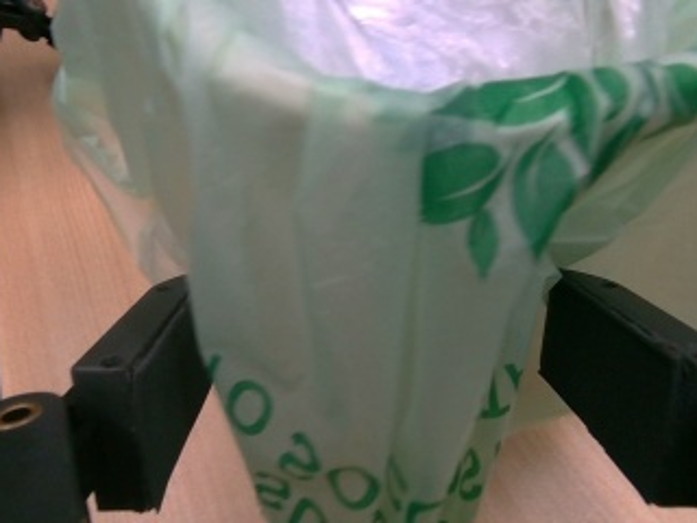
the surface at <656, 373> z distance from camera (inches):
3
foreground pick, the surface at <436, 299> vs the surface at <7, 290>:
surface at <436, 299>
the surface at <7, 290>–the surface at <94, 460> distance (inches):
8
